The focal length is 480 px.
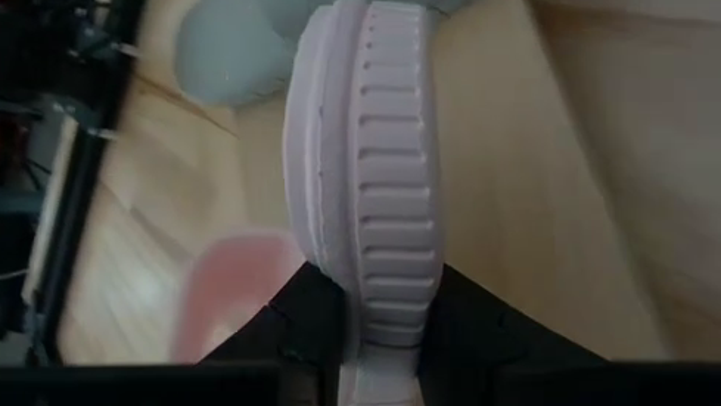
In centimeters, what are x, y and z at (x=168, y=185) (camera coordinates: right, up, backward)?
(-19.4, 1.8, -47.2)

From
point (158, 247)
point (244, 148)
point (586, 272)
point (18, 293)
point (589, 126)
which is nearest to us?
point (586, 272)

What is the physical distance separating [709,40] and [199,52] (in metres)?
0.267

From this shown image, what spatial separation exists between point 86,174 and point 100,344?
21.7cm

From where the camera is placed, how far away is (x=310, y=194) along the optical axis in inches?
3.16

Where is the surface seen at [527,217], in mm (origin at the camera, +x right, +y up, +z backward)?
(64, -6, -187)

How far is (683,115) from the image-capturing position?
195 mm

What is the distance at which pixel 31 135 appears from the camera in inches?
133.76

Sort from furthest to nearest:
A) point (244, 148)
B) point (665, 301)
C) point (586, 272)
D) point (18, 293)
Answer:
point (18, 293) > point (244, 148) > point (665, 301) > point (586, 272)

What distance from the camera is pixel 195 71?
305 mm

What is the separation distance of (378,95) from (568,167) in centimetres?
12.6

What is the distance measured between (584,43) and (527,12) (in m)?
0.043

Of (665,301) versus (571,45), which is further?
(571,45)

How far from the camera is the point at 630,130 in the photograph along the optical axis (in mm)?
207

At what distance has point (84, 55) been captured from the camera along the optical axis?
22.00 inches

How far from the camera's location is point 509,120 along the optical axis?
195 millimetres

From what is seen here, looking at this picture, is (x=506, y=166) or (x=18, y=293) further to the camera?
(x=18, y=293)

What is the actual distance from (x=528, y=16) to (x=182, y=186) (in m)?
0.358

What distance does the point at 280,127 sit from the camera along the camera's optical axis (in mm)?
290

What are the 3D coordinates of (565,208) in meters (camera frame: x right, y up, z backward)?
(0.075, -0.002, -0.180)

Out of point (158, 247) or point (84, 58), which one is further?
point (84, 58)

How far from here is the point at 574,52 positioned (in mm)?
224
